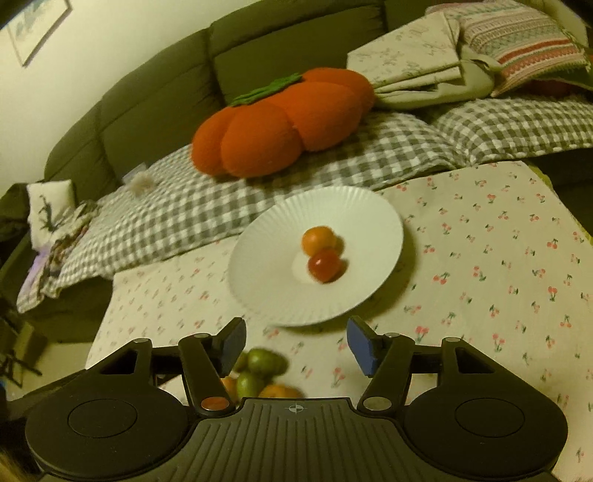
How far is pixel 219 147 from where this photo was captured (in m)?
0.41

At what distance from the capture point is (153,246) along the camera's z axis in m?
0.48

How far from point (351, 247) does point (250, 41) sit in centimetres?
79.6

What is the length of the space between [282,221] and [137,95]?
0.92 metres

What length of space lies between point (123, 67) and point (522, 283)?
1.46 metres

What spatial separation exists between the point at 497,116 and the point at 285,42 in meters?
0.65

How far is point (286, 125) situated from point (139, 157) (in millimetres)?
821

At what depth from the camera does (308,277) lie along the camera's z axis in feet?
1.07

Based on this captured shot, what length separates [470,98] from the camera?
1.301 ft

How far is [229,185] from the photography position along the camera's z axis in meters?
0.46

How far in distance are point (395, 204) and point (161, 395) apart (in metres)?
0.35

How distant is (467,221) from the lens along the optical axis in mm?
294

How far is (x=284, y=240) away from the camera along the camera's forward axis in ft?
1.21

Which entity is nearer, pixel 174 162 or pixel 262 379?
pixel 262 379

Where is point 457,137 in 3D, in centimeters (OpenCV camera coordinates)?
(27.9, -20.8, 39.3)

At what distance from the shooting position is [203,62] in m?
0.74

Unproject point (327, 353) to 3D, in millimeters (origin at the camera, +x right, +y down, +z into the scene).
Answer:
(28, 94, 254)

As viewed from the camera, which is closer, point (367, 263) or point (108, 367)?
point (108, 367)

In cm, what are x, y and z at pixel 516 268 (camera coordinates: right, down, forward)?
(23.1, 1.3, 22.4)

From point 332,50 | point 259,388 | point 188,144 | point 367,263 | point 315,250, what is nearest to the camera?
point 259,388

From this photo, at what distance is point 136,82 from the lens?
2.581ft

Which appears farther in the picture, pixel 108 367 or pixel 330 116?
pixel 330 116

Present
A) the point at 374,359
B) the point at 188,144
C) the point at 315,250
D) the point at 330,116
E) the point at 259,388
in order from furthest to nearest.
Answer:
the point at 188,144, the point at 330,116, the point at 315,250, the point at 259,388, the point at 374,359
